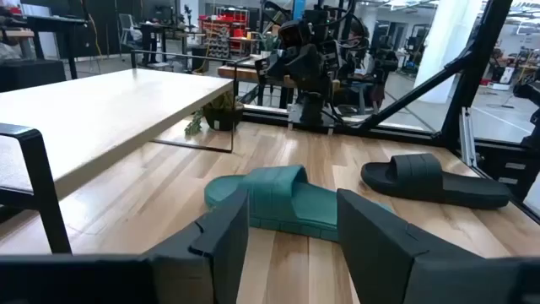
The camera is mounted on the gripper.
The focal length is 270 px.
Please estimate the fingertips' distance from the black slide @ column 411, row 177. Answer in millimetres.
415
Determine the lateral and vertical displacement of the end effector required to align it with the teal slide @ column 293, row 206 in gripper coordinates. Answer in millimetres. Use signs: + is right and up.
[16, -127]
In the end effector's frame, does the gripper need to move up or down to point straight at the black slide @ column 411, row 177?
down
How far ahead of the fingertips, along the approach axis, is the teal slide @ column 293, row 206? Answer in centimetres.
21.1
